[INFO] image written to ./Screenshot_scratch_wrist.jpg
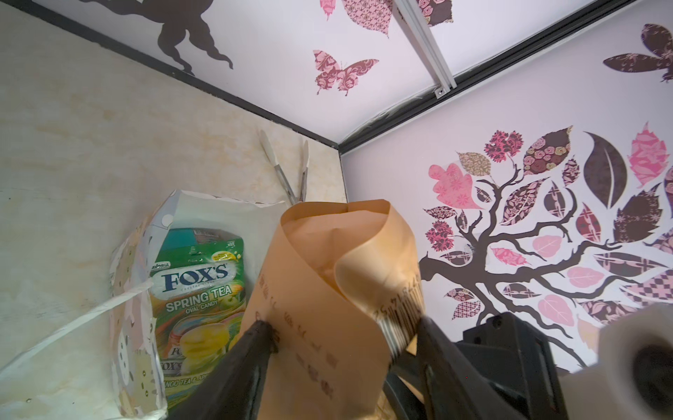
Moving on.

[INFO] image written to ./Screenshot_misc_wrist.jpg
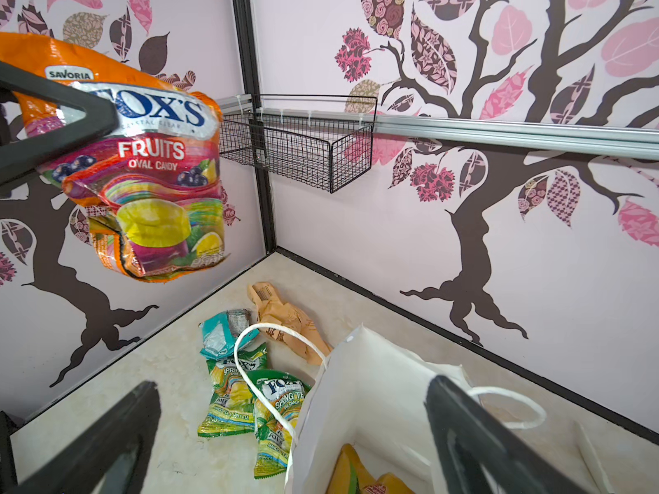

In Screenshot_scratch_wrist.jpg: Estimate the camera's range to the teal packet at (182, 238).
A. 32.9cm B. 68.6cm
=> A
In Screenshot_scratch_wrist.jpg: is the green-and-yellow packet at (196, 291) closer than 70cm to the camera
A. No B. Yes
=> B
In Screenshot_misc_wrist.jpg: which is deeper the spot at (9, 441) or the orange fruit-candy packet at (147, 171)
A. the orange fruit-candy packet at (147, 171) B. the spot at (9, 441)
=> B
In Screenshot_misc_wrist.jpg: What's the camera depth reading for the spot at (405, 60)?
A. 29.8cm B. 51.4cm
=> B
